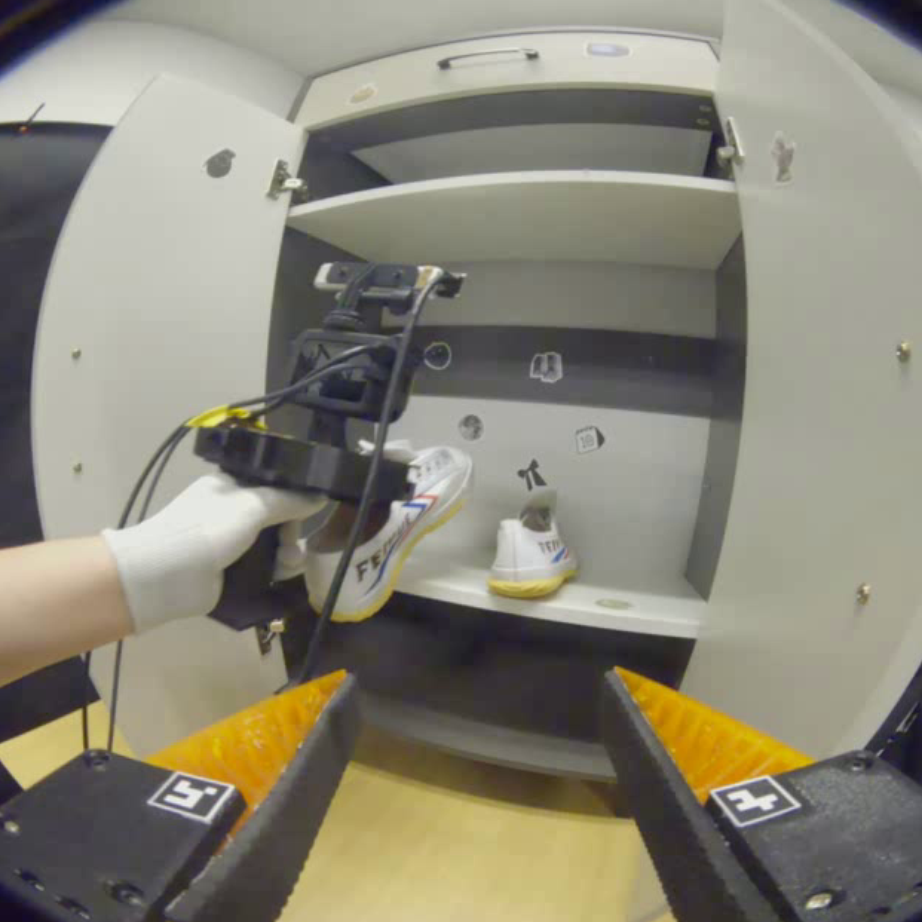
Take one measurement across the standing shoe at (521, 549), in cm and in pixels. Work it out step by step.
Real size ≈ 7.2 cm
Edge pixels: (493, 559), (562, 537)
Size in pixels = √((562 − 493)² + (559 − 537)²) = 72 px
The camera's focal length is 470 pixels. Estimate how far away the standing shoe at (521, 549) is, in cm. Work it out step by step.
Depth = focal length × real size / size in pixels = 470 × 7.2 / 72 = 47.0 cm
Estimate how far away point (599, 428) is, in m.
0.620
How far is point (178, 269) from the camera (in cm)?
31.2
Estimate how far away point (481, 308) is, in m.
0.637
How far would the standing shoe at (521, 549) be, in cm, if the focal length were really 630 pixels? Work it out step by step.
Depth = focal length × real size / size in pixels = 630 × 7.2 / 72 = 63.0 cm
